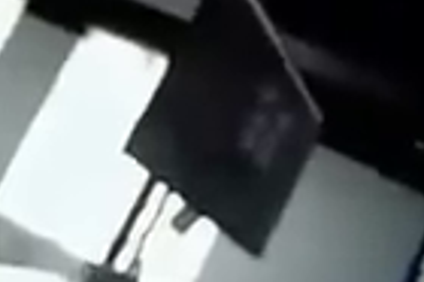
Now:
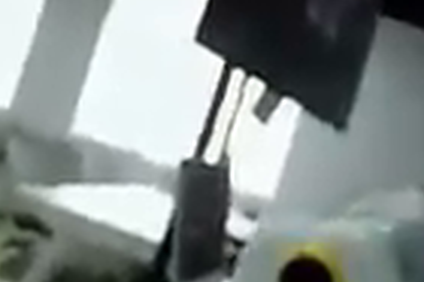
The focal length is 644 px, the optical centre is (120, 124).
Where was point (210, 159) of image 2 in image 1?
[120, 266]
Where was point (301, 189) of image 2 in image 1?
out of view
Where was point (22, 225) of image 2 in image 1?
out of view
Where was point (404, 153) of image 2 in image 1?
out of view
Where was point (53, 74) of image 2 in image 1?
out of view
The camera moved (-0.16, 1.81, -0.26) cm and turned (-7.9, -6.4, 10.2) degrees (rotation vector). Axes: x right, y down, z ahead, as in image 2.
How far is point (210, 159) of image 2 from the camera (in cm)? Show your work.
In image 1: (120, 266)
Lens distortion: small
Without the rotation = (120, 266) rotated by (7.9, 6.4, -10.2) degrees = (208, 168)
Disparity in y = 168 - 159 = 9 px, too small to triangulate
Depth by eye: about 121.1 cm
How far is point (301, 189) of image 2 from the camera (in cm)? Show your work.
In image 1: out of view, so can't triangulate
Depth by eye: about 440.2 cm
